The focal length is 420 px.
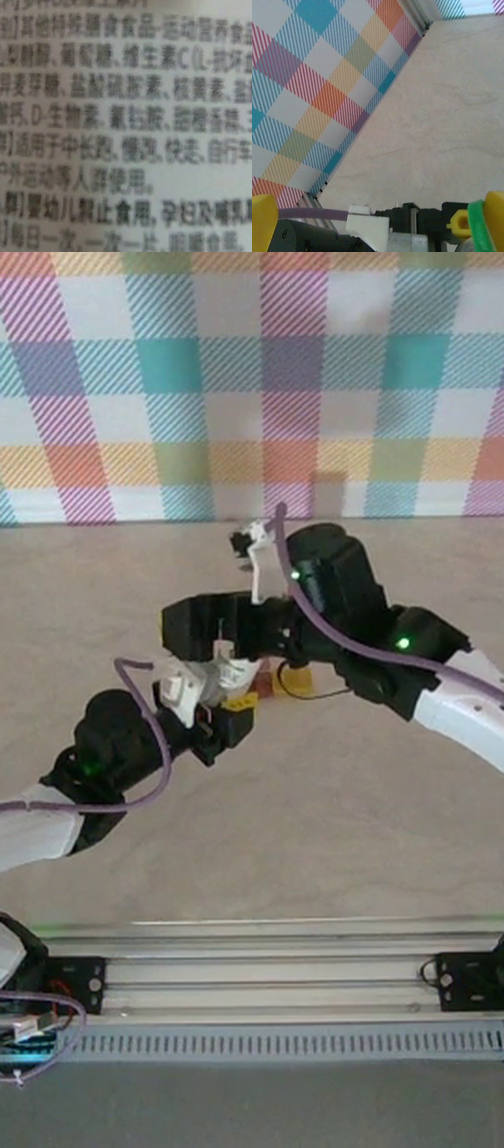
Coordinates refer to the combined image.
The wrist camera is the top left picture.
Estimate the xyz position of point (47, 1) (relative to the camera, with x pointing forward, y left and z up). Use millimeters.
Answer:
(45, 9, 14)

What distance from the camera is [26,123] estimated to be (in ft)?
0.151

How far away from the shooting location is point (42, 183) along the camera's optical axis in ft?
0.149

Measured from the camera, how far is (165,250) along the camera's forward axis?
0.045 meters

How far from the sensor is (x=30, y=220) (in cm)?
4.6

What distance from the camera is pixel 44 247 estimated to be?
0.149 feet

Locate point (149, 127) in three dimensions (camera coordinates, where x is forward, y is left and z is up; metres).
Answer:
(0.044, -0.002, 0.000)

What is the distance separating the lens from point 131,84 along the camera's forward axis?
1.74 inches

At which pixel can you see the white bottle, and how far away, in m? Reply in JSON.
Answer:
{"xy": [134, 88], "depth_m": 0.044}

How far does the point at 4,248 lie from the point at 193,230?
21mm

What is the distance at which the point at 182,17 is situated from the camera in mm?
45

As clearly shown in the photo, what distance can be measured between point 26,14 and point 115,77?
13mm

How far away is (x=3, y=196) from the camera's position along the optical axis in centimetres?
4.7
